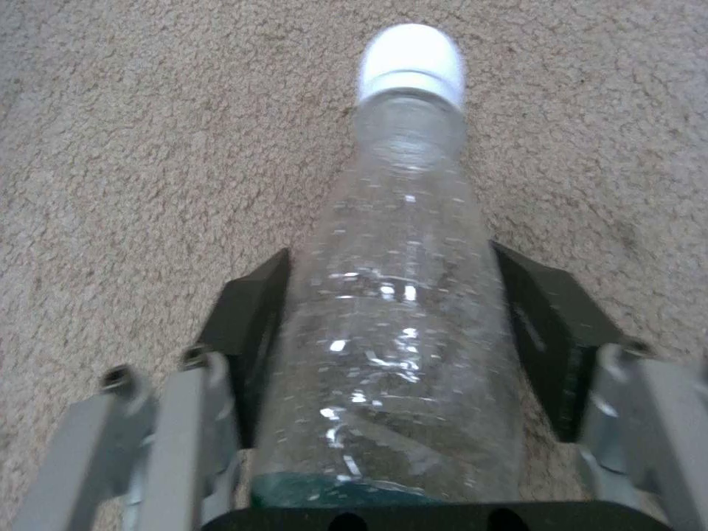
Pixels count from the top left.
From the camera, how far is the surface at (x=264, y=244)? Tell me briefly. I'd say 16.1 centimeters.
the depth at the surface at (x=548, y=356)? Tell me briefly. I'd say 9.3 centimeters.
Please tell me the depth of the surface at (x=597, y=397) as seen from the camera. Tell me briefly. About 8.3 centimeters from the camera.
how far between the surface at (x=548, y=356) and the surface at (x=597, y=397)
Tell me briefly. They're about 1.3 centimeters apart.
